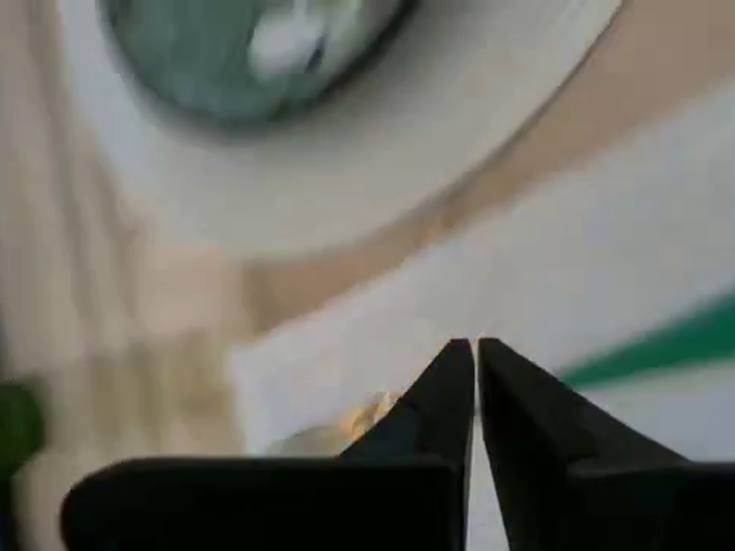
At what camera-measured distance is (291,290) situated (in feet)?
0.719

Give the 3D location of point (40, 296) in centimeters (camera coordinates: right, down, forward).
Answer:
(-22.2, 1.4, 36.0)

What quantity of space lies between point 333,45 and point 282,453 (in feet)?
0.546

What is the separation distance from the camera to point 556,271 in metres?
0.148

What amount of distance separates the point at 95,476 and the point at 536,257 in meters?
0.137

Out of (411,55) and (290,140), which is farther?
(290,140)

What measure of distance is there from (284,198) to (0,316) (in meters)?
0.305

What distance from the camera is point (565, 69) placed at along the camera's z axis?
0.150 metres

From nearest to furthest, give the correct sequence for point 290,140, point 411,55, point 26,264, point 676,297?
1. point 676,297
2. point 411,55
3. point 290,140
4. point 26,264

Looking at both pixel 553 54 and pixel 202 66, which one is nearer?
pixel 553 54

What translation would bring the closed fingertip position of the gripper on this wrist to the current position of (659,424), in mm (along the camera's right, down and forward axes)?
(61, 22, 23)

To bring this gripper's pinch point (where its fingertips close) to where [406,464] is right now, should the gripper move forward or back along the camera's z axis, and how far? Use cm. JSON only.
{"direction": "back", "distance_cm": 7.4}

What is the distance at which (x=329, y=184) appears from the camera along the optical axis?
20.4cm

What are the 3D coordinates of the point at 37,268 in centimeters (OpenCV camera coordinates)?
(-22.5, -0.5, 36.2)

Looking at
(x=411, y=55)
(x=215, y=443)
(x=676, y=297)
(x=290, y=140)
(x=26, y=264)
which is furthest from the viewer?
(x=26, y=264)

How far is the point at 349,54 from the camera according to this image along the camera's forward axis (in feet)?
0.581

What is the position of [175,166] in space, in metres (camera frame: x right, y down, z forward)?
(-0.097, -0.056, 0.264)

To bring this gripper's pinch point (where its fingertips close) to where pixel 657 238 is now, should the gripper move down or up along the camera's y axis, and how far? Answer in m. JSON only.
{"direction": "up", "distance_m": 0.031}

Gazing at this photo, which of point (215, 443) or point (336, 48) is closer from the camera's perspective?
point (336, 48)

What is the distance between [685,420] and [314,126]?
169 mm

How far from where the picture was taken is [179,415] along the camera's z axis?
273mm

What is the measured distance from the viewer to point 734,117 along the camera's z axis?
0.399ft

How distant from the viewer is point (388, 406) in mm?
183

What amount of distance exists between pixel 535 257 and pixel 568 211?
0.017 meters

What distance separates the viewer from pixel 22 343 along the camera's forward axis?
378 millimetres

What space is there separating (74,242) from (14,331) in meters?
0.108

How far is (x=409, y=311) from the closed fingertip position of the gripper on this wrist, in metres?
0.072
